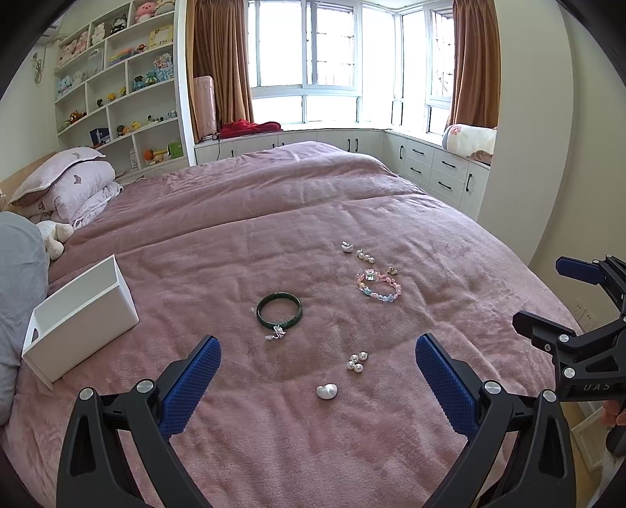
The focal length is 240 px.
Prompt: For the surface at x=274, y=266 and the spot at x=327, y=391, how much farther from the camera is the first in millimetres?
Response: about 207 millimetres

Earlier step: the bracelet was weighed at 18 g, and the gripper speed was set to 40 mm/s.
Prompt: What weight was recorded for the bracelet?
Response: The recorded weight was 18 g.

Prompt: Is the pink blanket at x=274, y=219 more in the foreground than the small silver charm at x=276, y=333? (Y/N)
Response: N

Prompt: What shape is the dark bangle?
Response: It is round, like a ring.

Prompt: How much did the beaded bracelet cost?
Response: I can't tell its price from the photo.

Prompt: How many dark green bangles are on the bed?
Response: There is one dark green bangle on the bed.

